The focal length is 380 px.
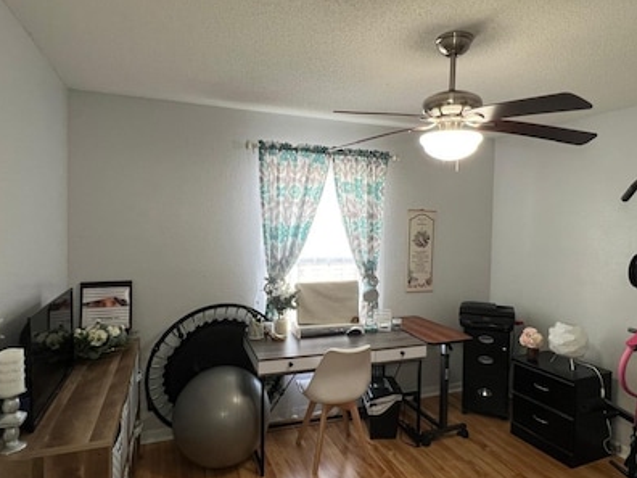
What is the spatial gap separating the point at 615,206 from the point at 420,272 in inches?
63.6

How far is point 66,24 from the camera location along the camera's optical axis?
5.91 feet

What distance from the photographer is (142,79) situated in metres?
2.48

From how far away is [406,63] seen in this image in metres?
2.11

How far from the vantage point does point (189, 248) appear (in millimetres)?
3010

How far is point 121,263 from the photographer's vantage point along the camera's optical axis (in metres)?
2.86

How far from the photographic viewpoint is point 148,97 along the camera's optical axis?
2850mm

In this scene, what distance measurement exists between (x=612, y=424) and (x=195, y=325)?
3.22 metres

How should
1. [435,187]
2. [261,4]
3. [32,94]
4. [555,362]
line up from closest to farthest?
[261,4] < [32,94] < [555,362] < [435,187]

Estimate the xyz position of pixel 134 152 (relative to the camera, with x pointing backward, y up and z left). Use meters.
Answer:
(-2.86, 0.64, 1.34)

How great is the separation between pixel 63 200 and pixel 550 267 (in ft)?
12.6

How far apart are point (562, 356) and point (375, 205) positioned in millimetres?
1939

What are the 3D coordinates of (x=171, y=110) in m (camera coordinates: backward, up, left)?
(-2.93, 0.97, 1.10)

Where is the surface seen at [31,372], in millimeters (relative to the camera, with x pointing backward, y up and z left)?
(-1580, -533, 1145)

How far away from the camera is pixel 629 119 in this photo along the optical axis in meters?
2.69

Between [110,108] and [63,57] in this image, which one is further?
[110,108]

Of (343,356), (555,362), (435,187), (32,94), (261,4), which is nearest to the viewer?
(261,4)

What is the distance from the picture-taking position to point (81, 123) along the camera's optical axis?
2743mm

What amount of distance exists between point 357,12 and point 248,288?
2194 millimetres

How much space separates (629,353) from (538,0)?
1.79 meters

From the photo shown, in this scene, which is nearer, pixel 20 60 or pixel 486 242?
pixel 20 60

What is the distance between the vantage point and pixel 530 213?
3.51 meters

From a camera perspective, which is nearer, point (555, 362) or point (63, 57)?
point (63, 57)
